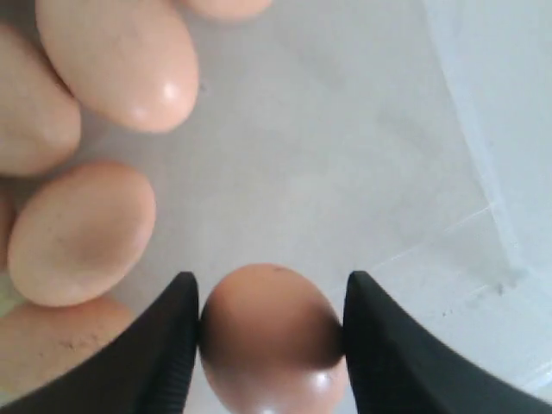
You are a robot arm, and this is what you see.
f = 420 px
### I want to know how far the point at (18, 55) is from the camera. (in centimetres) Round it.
14 centimetres

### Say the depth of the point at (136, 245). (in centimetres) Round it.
15 centimetres

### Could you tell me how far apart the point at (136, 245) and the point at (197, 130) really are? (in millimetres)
57 millimetres

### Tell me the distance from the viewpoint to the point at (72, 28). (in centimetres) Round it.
13 centimetres

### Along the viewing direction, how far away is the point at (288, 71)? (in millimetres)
184 millimetres

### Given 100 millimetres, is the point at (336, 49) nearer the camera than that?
no

